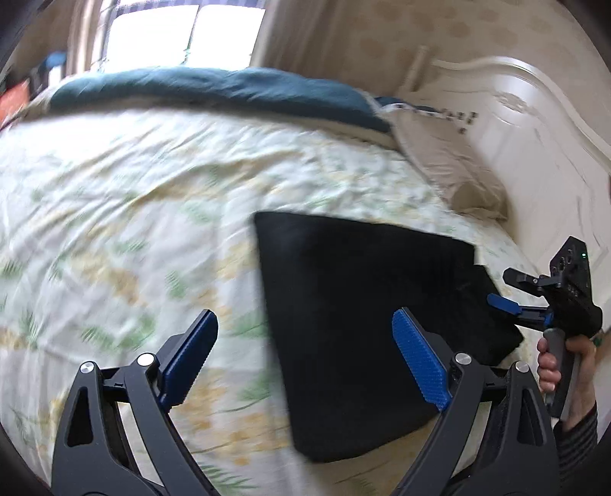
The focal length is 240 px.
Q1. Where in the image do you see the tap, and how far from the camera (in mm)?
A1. The camera can't see the tap from here.

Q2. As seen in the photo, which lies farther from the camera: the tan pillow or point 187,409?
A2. the tan pillow

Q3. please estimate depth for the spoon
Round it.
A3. I can't spot any spoon.

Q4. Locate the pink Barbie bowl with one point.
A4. The camera can't see the pink Barbie bowl from here.

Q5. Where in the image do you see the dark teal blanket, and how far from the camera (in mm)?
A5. 214,91, 542 millimetres

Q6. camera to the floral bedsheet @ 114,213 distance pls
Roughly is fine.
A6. about 218 millimetres

